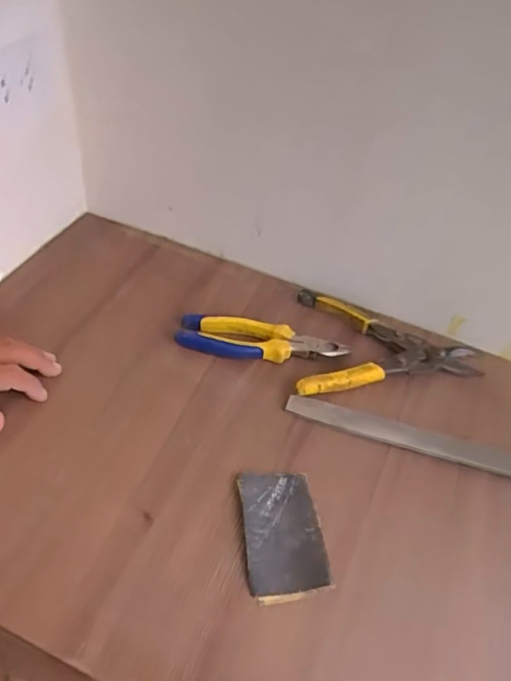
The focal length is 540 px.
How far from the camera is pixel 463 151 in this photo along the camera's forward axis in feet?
1.51

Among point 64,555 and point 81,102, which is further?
point 81,102

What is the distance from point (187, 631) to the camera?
1.430ft

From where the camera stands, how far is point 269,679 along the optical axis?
0.42 meters

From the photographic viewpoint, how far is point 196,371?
0.60 metres

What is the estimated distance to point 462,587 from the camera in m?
0.49

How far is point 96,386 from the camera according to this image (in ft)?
1.94

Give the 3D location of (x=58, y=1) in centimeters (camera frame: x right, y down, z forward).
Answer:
(-19.7, -33.9, 54.1)

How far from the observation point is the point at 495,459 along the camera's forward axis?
1.833 ft

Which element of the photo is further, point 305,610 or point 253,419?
point 253,419

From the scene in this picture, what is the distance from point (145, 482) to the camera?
20.28 inches

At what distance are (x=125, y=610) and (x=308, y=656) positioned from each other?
0.15 m

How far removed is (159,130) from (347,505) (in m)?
0.46

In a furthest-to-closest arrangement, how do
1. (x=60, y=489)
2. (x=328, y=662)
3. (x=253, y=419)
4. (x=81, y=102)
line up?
(x=81, y=102) > (x=253, y=419) > (x=60, y=489) > (x=328, y=662)

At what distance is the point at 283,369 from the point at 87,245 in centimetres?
34.6

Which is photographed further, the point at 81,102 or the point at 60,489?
the point at 81,102

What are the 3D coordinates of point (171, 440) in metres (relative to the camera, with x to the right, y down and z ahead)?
(-0.084, 0.100, 0.540)

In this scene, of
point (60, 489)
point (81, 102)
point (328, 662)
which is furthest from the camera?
point (81, 102)

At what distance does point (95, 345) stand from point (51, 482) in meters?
0.17

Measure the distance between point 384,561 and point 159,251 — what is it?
486 millimetres

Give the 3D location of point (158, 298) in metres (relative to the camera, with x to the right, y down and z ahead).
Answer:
(-0.122, -0.052, 0.679)

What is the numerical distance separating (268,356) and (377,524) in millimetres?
216

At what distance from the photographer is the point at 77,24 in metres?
0.56
